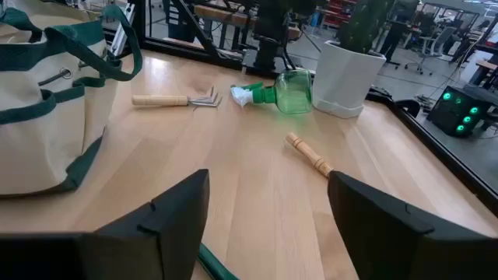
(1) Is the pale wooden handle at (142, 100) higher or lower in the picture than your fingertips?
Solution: The pale wooden handle at (142, 100) is higher in the picture.
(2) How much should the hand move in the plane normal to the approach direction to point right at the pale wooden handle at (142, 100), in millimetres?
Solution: The alignment correction needed for the pale wooden handle at (142, 100) in the gripper's frame is 183 millimetres to the left and 31 millimetres down.
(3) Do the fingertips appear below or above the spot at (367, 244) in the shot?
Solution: In the shot, the fingertips are above the spot at (367, 244).
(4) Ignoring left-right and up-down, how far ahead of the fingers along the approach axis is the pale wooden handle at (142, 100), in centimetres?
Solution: 31.5 centimetres in the pointing direction.
